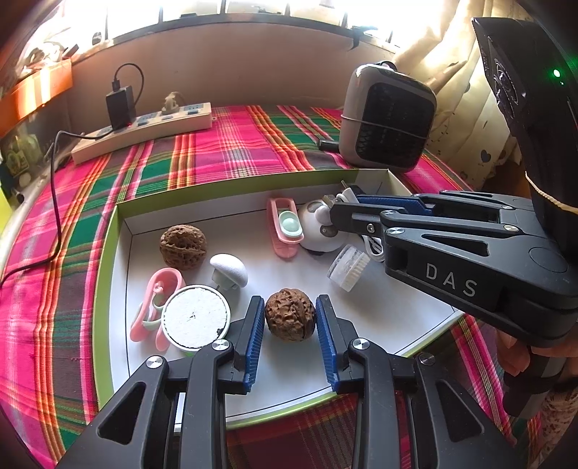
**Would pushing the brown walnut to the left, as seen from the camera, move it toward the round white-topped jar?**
yes

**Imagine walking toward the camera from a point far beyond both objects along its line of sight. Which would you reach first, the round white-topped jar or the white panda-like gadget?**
the white panda-like gadget

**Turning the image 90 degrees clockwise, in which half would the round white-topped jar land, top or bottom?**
top

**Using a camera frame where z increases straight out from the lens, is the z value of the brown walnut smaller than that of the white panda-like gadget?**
yes

